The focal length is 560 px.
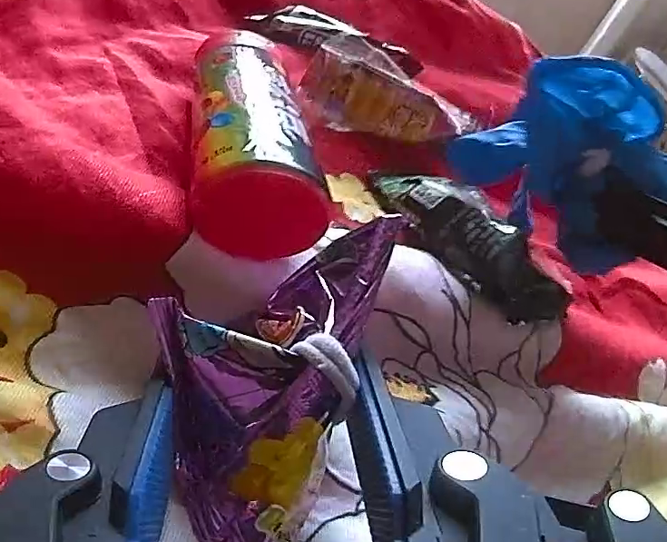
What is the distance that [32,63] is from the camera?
158mm

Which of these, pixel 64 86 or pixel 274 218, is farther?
pixel 64 86

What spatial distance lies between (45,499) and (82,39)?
17.1 cm

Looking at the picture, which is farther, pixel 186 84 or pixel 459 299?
pixel 186 84

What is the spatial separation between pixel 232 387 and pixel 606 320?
17.3 centimetres

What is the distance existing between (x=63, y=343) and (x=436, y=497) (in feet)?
0.28

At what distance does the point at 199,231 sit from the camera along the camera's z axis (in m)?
0.13

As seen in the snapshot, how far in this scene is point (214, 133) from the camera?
13.2 centimetres

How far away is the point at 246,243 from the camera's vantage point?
0.430 ft

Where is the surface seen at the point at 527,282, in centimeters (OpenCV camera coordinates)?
(6.0, 0.4, 16.4)

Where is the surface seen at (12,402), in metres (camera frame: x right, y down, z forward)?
(-0.063, 0.027, 0.096)

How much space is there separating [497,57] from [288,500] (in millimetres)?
308

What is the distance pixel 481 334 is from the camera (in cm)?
16.6

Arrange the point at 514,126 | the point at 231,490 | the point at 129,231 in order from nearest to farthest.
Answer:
the point at 231,490 < the point at 129,231 < the point at 514,126

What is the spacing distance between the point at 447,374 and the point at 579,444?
0.170ft

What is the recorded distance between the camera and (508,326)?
6.69 inches

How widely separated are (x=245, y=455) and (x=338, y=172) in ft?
0.40

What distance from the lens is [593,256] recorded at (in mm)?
173

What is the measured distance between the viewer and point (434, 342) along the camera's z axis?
0.16 m

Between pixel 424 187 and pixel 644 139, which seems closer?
pixel 644 139

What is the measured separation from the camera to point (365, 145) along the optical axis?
216mm

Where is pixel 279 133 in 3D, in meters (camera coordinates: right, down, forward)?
(-0.013, -0.033, 0.133)

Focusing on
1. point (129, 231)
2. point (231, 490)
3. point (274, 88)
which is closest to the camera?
point (231, 490)
